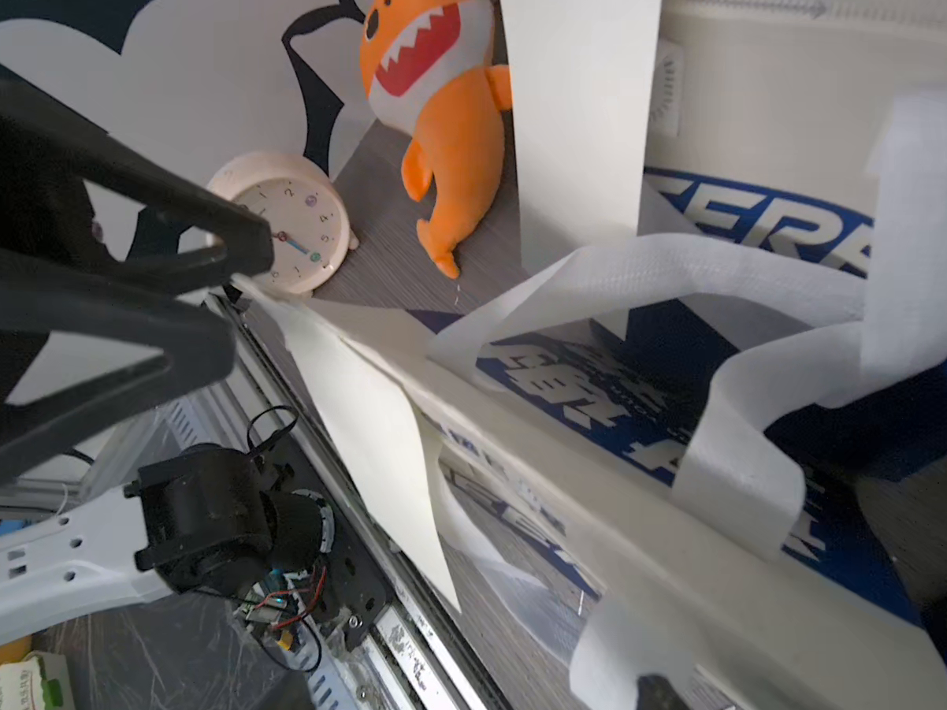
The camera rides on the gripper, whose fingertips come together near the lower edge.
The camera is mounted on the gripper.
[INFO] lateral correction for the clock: left
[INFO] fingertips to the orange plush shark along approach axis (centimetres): 41.5
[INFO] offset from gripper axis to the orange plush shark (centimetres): 4.2 to the left, then 10.0 up
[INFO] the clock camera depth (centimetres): 44.2
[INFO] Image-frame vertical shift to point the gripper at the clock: up
